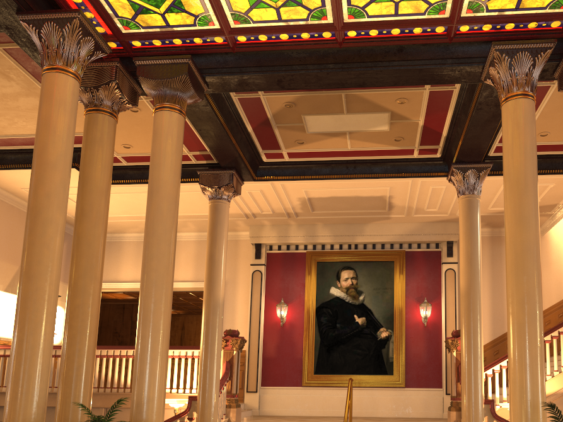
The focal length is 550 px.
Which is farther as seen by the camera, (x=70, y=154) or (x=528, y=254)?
(x=70, y=154)

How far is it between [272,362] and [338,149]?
6368mm

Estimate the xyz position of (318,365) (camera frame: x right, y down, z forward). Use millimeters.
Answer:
(946, 3824, 13214)

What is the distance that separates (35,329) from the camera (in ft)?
17.1

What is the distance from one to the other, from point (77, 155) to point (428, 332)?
866 cm

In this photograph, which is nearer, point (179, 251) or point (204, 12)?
point (204, 12)

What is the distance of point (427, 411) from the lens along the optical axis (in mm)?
12408

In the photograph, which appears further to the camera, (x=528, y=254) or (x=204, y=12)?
(x=204, y=12)

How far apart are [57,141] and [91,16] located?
5.26ft

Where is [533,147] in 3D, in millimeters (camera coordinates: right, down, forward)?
(2653, -681, 5779)

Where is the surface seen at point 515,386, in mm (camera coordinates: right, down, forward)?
(2340, 1718, 5072)

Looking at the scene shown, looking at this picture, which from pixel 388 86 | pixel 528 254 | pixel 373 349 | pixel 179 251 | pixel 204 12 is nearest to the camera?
pixel 528 254

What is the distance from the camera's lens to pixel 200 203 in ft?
42.0

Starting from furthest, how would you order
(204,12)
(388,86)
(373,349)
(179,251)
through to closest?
(179,251), (373,349), (388,86), (204,12)

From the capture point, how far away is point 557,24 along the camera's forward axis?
6.14m

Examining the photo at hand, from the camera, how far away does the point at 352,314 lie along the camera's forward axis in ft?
44.2

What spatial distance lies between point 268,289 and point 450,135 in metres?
6.94

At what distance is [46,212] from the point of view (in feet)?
18.2

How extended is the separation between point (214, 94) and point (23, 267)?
3440mm

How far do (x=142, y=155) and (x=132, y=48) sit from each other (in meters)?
3.21

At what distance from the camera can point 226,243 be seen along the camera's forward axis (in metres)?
9.54

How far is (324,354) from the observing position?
523 inches

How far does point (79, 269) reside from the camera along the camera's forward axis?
6.19 m
